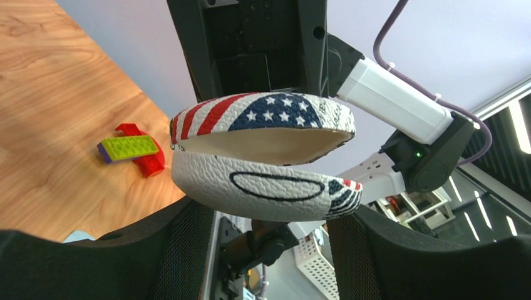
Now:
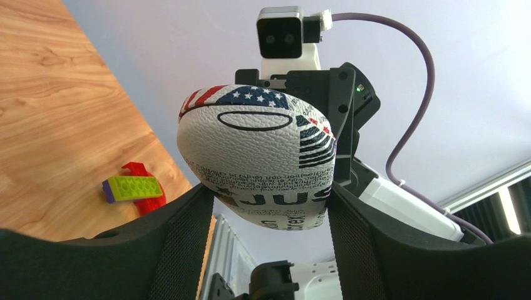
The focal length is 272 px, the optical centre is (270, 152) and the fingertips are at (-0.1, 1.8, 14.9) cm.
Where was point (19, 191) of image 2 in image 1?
[18, 161]
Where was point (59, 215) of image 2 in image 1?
[62, 178]
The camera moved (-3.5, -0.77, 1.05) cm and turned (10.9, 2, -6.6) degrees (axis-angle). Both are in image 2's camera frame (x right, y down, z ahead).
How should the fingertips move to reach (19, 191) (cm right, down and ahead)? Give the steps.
Same point in image 1: (18, 161)
Lens distortion: small
Without the rotation = (18, 161) rotated by (-10.9, -2, 6.6) degrees = (-7, 183)
Disparity in x = -7 - 19 = -26 px
Pixels from centre = -7 - 270 = -277 px
Depth = (focal length * move right - pixels from centre * move ahead) / disparity = (272 * (-3.5) - (-277) * 1.05) / (-26) = (-952 - (-290.85)) / (-26) = -661.15 / (-26) = 25.4 cm
Right of the camera ≈ -23.9 cm
Down from the camera ≈ 3.7 cm
Offset = (right, down, depth) - fingertips = (-23.9, 3.7, 25.4) - (-0.1, 1.8, 14.9) = (-23.8, 1.9, 10.5) cm
If I closed now, would that point be between the fingertips? no
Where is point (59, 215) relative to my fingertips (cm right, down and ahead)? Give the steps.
Same point in image 1: (62, 178)
Lens distortion: small
Without the rotation = (62, 178) rotated by (-10.9, -2, 6.6) degrees = (35, 207)
Disparity in x = 35 - 59 = -24 px
Pixels from centre = 35 - 270 = -235 px
Depth = (focal length * move right - pixels from centre * move ahead) / disparity = (272 * (-3.5) - (-235) * 1.05) / (-24) = (-952 - (-246.75)) / (-24) = -705.25 / (-24) = 29.4 cm
Right of the camera ≈ -23.2 cm
Down from the camera ≈ 6.9 cm
Offset = (right, down, depth) - fingertips = (-23.2, 6.9, 29.4) - (-0.1, 1.8, 14.9) = (-23.1, 5.1, 14.5) cm
If I closed now, would that point be between the fingertips? no
